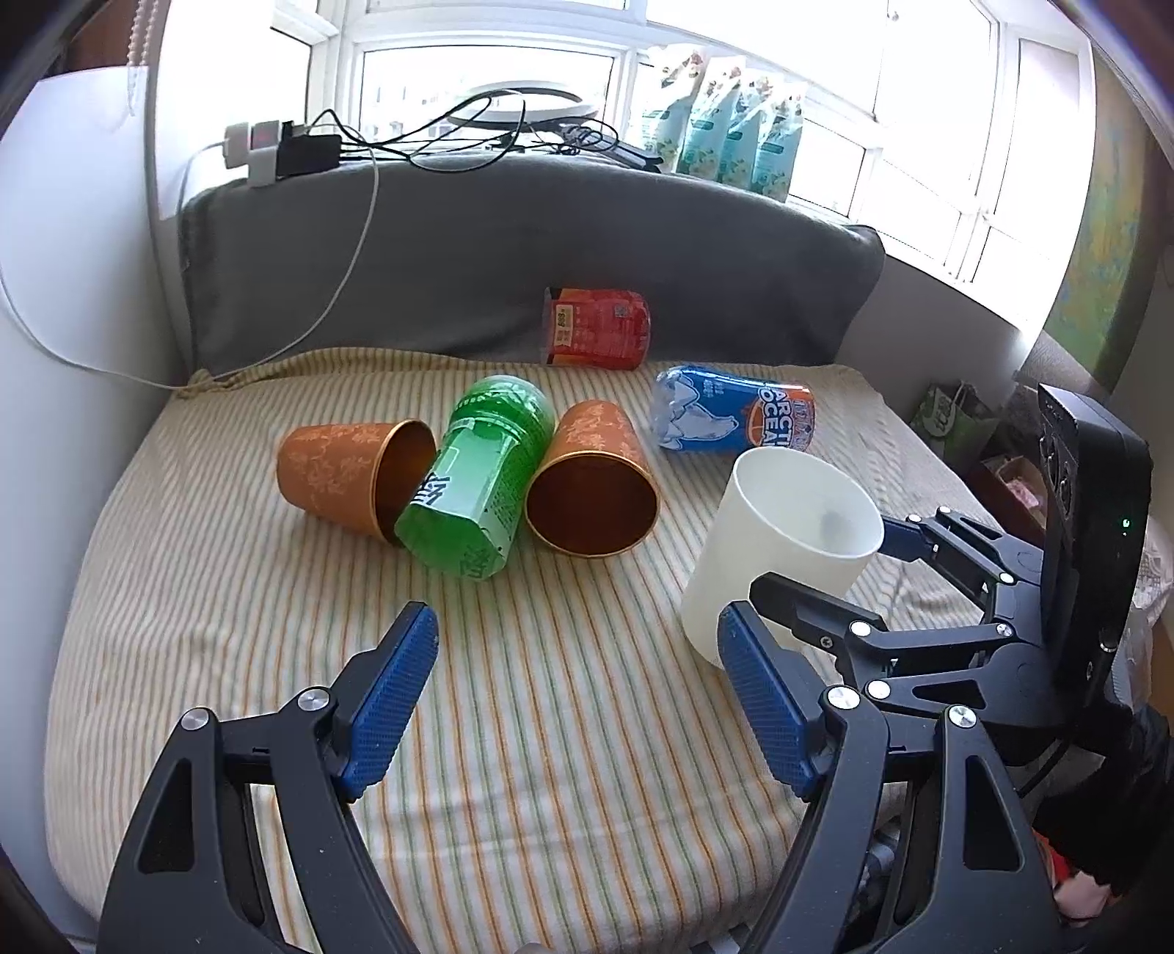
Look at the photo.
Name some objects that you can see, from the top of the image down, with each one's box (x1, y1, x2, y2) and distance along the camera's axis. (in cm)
1. green white pouch: [750, 92, 803, 201]; 49.5 cm
2. black power adapter: [275, 133, 342, 180]; 27.7 cm
3. green plastic bottle: [395, 375, 555, 580]; 20.6 cm
4. green bag: [911, 382, 999, 474]; 60.3 cm
5. brown patterned cup: [525, 400, 659, 558]; 27.3 cm
6. brown patterned cup: [277, 420, 437, 545]; 20.8 cm

